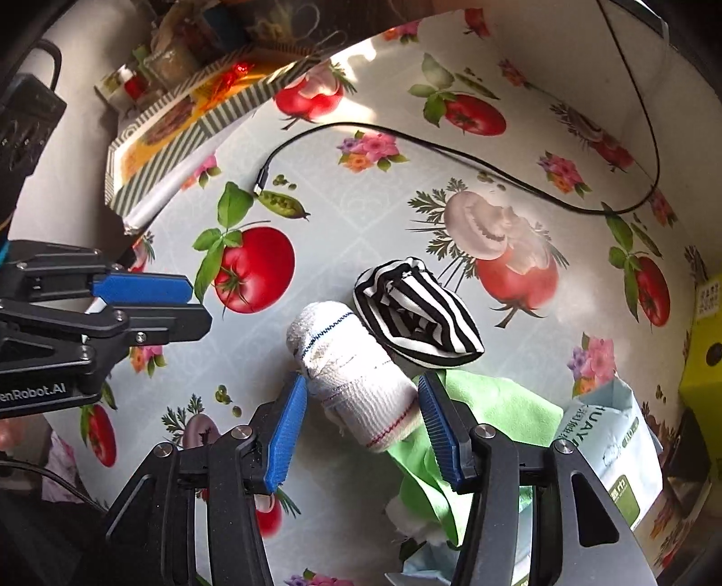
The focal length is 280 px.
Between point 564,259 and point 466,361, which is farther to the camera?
point 564,259

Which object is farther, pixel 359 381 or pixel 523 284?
pixel 523 284

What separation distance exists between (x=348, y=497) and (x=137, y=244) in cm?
30.2

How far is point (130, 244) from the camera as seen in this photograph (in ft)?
0.725

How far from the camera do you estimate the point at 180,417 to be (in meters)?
0.165

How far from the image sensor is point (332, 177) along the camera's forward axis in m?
0.202

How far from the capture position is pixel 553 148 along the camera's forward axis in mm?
195

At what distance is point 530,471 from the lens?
0.201 feet

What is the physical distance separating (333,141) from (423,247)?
5.12 inches

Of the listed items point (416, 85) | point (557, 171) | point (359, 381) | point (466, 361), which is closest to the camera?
point (359, 381)

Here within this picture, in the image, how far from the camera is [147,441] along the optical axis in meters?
0.162

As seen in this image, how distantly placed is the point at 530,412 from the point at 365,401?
0.282ft

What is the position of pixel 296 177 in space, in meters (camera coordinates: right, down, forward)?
(-0.053, -0.106, 0.207)

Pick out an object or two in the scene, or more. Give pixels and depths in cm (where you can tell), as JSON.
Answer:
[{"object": "fruit-print tablecloth", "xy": [361, 211], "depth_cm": 19.1}, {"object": "green cloth", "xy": [491, 414], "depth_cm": 11.8}, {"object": "black-and-white striped sock", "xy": [419, 315], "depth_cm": 14.1}, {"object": "black cable", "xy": [451, 150]}, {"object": "striped printed tray", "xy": [180, 121], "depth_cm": 28.1}, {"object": "rolled white sock", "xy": [343, 352], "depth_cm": 12.1}]

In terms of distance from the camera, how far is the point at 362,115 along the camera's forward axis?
8.55 inches

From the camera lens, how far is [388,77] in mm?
212

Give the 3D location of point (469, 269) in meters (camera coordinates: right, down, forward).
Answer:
(0.071, -0.024, 0.170)

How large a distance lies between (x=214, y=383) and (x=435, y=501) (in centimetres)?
15.6
